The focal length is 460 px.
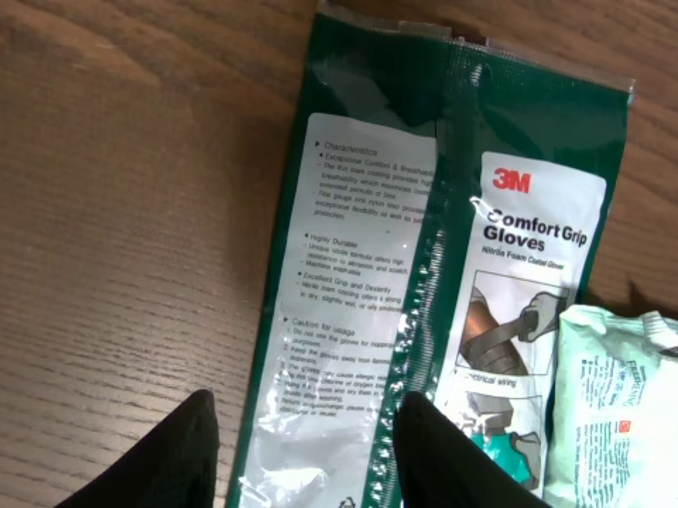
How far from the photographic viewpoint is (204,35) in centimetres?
17.7

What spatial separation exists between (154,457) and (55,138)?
153 millimetres

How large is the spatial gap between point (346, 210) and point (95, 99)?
4.21 inches

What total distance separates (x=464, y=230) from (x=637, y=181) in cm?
9.3

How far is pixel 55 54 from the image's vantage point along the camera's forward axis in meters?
0.167

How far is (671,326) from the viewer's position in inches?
8.14

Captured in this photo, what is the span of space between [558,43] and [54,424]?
26.3 centimetres

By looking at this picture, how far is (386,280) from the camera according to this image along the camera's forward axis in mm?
181

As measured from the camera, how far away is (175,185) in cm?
17.8

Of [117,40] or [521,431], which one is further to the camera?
[521,431]

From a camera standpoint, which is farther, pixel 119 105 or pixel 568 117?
pixel 568 117

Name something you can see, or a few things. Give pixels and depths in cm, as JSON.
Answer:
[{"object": "pale pouch", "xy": [646, 409], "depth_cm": 19.4}]

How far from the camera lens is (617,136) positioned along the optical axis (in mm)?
204

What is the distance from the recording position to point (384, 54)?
184mm

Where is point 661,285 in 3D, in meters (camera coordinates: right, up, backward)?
(0.146, -0.014, -0.219)

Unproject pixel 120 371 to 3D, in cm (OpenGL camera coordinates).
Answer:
(-8.8, -4.7, -17.7)

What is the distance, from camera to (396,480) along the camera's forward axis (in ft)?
0.617

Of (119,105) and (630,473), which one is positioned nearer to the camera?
(119,105)
